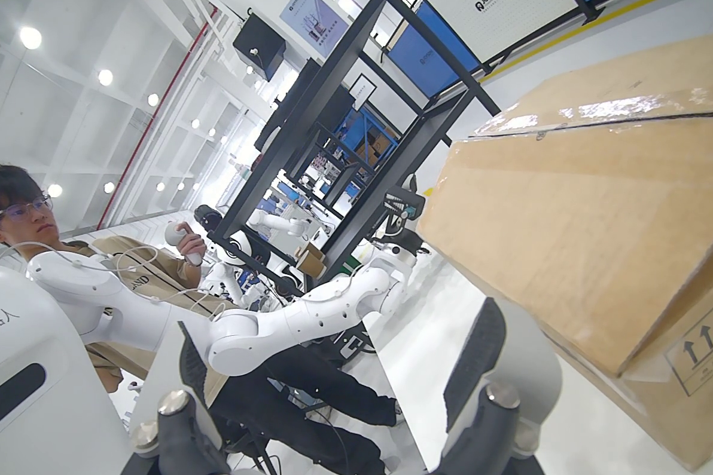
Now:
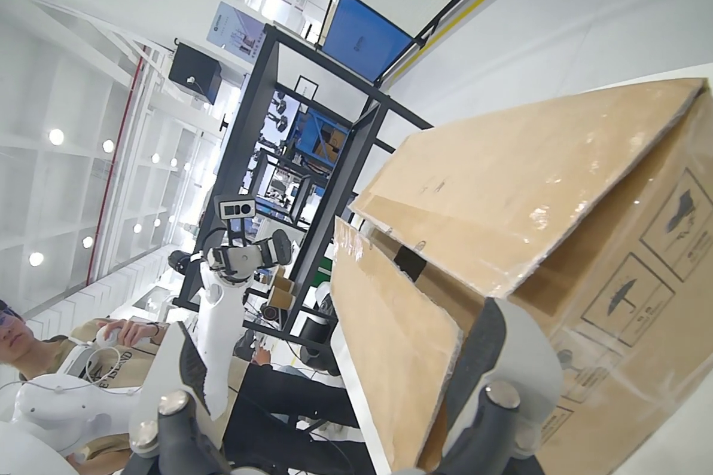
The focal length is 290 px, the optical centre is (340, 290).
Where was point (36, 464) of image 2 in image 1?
[49, 324]
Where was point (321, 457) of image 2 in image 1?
[311, 437]
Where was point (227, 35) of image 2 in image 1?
[300, 17]
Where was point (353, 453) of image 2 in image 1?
[347, 441]
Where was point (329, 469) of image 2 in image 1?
[316, 452]
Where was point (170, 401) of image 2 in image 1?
on the gripper
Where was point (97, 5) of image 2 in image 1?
out of view
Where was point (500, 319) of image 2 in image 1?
on the gripper
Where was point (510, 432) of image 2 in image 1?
on the gripper
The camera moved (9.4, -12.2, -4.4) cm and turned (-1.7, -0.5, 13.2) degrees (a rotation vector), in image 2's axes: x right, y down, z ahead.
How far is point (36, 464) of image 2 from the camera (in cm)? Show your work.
In image 1: (49, 324)
Lens distortion: too large to triangulate
Depth ≈ 33.2 cm
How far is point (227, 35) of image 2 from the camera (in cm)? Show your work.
In image 1: (300, 17)
Lens distortion: too large to triangulate
Depth ≈ 287.3 cm
